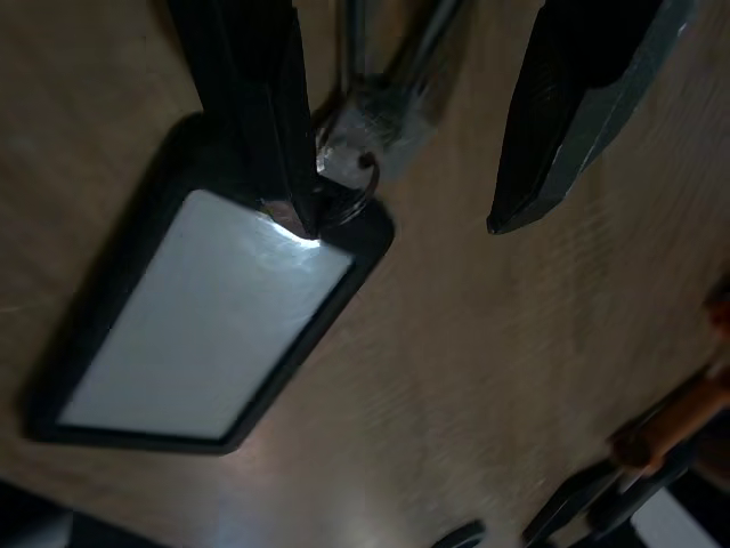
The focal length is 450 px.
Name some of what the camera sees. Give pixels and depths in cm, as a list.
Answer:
- black-framed white tag (199, 325): 13.1 cm
- keys (388, 97): 11.1 cm

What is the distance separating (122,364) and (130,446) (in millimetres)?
42

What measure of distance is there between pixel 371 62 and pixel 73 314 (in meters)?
0.10

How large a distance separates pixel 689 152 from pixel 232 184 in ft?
0.60

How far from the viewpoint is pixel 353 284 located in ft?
0.47

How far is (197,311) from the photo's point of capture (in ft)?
0.42

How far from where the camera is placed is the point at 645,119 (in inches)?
6.23

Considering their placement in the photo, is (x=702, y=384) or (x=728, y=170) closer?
(x=728, y=170)

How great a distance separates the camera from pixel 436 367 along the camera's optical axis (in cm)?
20.9

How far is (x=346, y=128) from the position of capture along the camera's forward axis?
11.1 cm

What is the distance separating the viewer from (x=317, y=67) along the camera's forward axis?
0.329 ft

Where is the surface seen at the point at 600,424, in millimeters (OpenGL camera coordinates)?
(202, -123, -383)

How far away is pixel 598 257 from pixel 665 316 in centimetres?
12.5

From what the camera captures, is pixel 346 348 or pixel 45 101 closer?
pixel 45 101

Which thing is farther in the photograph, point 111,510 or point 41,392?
point 111,510

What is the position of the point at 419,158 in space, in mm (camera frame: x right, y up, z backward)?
(15, 35, -129)

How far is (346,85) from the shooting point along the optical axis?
0.347 ft

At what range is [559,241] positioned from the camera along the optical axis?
0.19 metres
